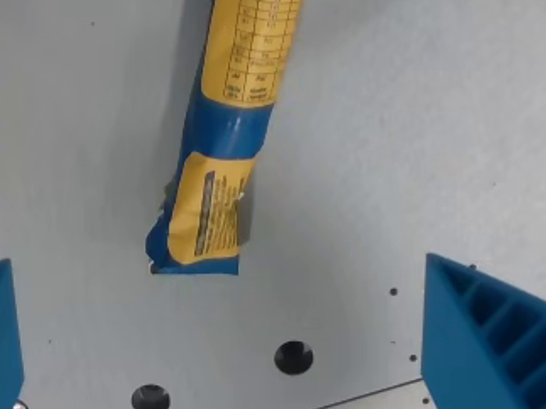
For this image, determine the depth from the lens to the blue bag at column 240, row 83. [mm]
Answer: I'd say 386 millimeters.
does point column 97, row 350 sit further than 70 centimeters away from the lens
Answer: no
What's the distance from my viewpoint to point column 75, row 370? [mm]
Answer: 467 millimeters, roughly.
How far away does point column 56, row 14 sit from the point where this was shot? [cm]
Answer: I'd say 40.7 centimeters.
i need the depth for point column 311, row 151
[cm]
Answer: That's 43.6 centimeters.
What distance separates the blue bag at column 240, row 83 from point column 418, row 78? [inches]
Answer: That's roughly 3.3 inches.
